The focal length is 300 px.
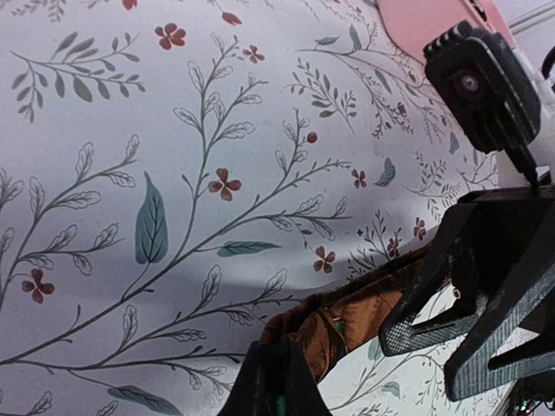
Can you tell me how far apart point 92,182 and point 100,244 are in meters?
0.024

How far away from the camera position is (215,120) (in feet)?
0.420

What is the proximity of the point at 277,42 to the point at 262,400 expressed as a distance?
171mm

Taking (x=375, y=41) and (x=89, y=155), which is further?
(x=375, y=41)

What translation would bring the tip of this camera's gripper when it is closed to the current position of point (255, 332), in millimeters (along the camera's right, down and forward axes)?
(-9, 4, 27)

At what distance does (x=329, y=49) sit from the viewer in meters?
0.178

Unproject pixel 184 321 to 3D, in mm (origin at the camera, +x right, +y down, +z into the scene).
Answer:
(-36, 46, 107)

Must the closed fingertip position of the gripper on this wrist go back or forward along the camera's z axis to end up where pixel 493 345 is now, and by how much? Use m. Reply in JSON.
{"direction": "back", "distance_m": 0.030}

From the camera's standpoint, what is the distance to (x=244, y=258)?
4.90 inches

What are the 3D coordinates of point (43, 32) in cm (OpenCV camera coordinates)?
(-10.5, -7.8, 9.0)

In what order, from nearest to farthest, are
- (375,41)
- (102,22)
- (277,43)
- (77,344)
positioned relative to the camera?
(77,344), (102,22), (277,43), (375,41)

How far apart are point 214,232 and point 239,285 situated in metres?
0.025

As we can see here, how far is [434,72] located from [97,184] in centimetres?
14.2

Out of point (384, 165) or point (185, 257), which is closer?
point (185, 257)

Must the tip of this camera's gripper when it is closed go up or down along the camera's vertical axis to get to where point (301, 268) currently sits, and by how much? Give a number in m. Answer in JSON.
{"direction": "up", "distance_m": 0.021}

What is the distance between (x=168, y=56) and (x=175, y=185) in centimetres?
6.2

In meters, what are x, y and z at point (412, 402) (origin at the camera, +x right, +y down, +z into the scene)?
(0.101, 0.147, 0.168)

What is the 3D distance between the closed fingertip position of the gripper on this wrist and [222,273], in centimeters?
4.0

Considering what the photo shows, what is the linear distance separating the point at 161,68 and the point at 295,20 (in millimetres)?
100

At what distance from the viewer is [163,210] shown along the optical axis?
110mm

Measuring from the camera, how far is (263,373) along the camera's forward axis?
72 mm

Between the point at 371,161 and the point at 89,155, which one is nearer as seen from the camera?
the point at 89,155

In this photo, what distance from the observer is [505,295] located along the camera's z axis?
0.228ft

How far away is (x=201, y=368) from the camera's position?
0.106 meters

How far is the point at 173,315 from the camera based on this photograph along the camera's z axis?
0.105m

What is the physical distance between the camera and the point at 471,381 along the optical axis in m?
0.064

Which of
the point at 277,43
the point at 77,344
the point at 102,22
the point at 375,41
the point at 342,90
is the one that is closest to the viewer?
the point at 77,344
